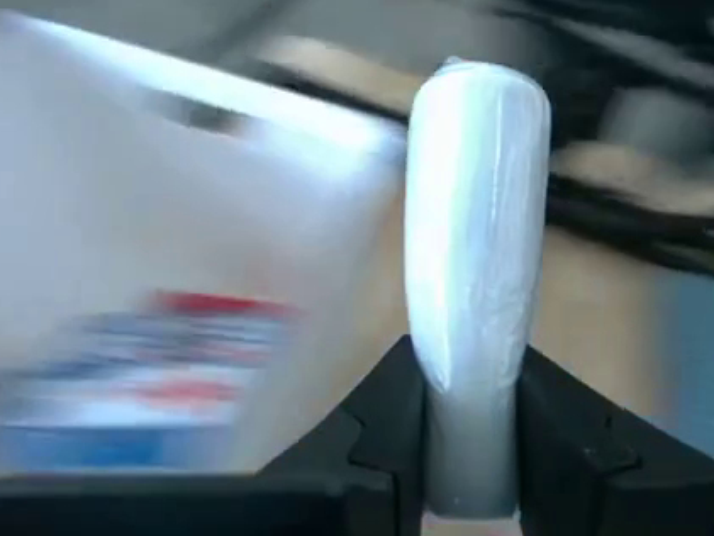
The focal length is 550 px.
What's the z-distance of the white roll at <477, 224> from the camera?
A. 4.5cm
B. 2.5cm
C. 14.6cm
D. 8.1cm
D
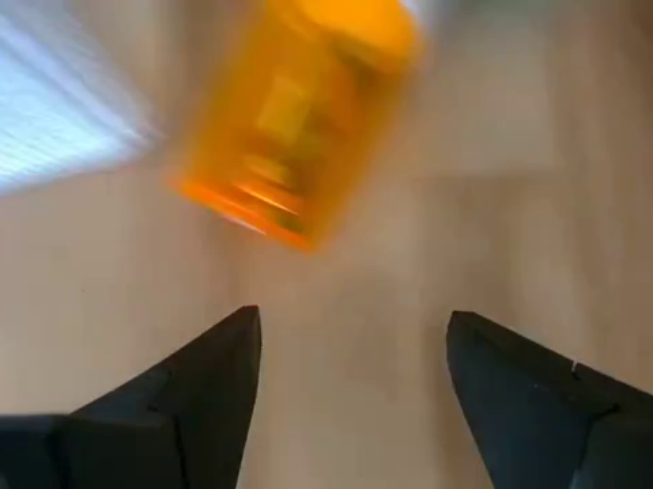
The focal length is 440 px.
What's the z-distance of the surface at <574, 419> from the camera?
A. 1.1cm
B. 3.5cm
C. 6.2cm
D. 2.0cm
C
